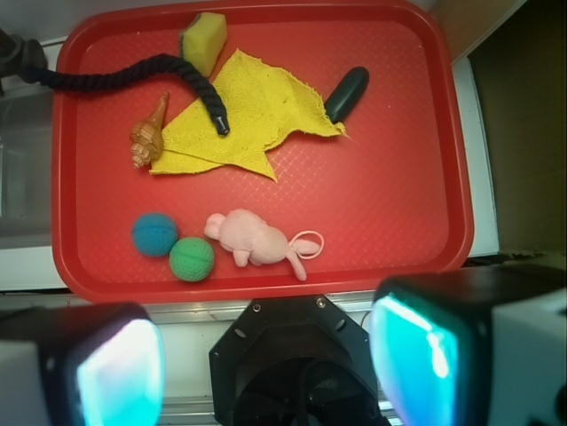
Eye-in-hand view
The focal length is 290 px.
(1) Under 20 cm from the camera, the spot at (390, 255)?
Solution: No
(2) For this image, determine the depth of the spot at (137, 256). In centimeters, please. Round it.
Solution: Depth: 28 cm.
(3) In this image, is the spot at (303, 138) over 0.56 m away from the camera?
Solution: No
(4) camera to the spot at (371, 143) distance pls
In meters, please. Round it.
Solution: It's roughly 0.28 m from the lens.
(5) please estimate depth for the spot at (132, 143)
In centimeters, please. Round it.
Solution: The depth is 28 cm.
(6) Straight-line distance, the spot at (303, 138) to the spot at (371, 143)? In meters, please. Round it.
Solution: approx 0.07 m
